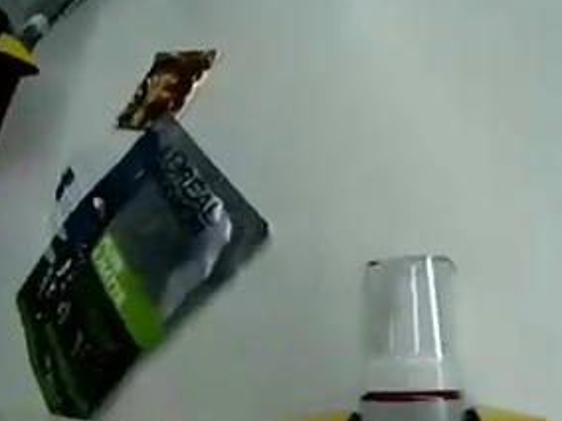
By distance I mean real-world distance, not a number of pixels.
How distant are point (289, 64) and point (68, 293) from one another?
17.4cm

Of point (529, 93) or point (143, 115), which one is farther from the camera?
point (143, 115)

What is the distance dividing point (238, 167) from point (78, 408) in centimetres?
14.3

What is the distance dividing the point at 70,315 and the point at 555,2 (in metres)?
0.314

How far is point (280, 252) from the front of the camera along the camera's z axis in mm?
166

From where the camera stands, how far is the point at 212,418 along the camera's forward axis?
0.476 feet

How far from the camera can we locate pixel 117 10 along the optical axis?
39.9 cm

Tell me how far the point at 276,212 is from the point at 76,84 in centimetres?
28.1

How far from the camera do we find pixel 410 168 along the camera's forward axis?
159 mm

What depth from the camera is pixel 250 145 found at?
0.202 meters

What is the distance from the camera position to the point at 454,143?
15.7 centimetres

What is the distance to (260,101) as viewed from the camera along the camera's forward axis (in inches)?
8.49

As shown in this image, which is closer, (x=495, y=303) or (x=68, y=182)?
(x=495, y=303)

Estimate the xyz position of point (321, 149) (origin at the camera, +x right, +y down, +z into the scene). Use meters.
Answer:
(0.017, -0.027, 0.183)

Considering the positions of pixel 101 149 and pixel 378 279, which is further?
pixel 101 149

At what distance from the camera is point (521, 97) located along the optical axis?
0.508 ft

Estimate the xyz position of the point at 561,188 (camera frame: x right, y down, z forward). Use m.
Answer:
(0.103, -0.009, 0.129)
